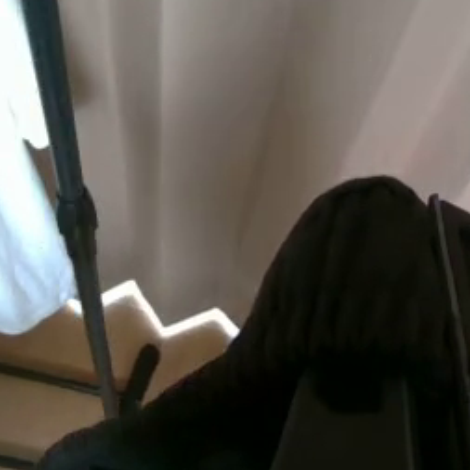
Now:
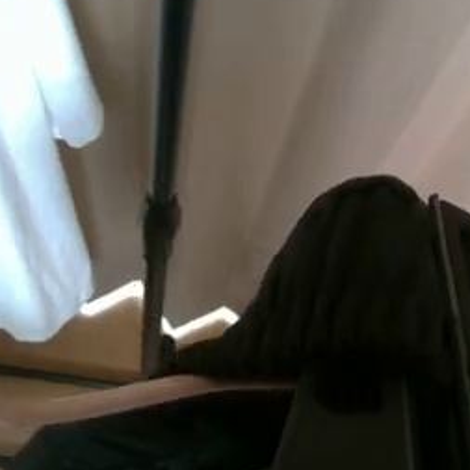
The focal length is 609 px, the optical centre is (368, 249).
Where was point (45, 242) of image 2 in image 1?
[15, 236]
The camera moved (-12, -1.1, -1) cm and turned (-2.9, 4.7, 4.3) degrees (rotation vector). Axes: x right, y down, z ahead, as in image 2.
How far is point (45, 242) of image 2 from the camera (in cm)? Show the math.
Same point in image 1: (15, 236)
Lens distortion: small
Corrected for the turn = (15, 236) rotated by (2.9, -4.7, -4.3) degrees = (-57, 234)
Parallax in x = -57 − 45 = -102 px
Pixels from centre = -57 − 368 = -425 px
Depth = (focal length × move right − pixels from centre × move ahead) ÷ parallax = (609 × (-12) − (-425) × (-1)) ÷ (-102) = (-7308 − 425) ÷ (-102) = -7733 ÷ (-102) = 75.8 cm
